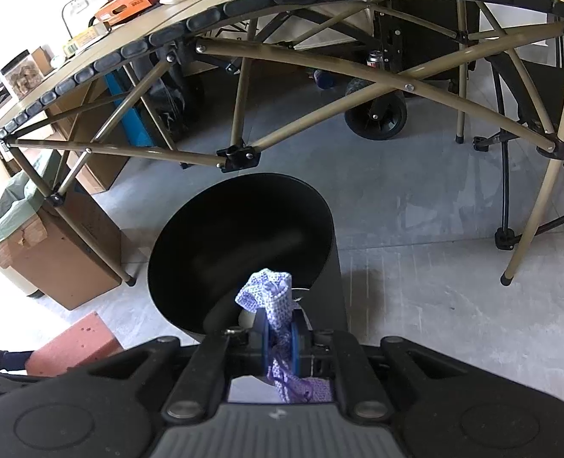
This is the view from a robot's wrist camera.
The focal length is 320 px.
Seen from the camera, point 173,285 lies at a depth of 38.1 cm.
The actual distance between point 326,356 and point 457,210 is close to 63.7 cm.
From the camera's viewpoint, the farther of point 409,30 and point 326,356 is point 409,30.
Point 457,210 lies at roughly 60.4 cm from the camera.
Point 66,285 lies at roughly 65.3 cm from the camera.
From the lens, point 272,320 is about 11.6 cm away.
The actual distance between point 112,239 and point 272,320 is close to 81.0 cm.
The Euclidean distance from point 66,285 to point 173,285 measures 49.0 cm.
